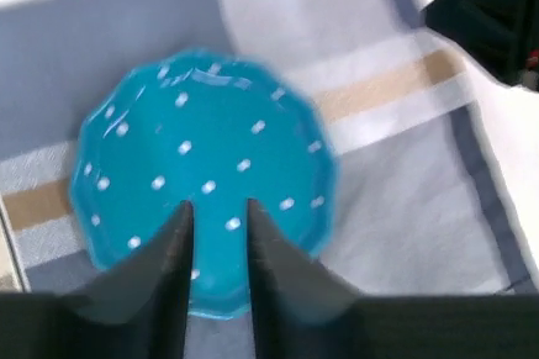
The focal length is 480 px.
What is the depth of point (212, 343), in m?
0.338
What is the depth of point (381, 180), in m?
0.385
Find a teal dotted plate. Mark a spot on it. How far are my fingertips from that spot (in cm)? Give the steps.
Where the fingertips would meet: pixel (213, 210), depth ≈ 14.9 cm
Teal dotted plate: pixel (199, 126), depth ≈ 36.7 cm
Forward = object depth − fingertip depth = 36.7 − 14.9 = 21.8 cm
Right of the fingertips ≈ -1.3 cm
Down from the fingertips ≈ -3.8 cm
Distance = √(forward² + right² + down²) = √(21.8² + (-1.3)² + (-3.8)²) = 22.2 cm
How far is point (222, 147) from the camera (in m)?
0.367
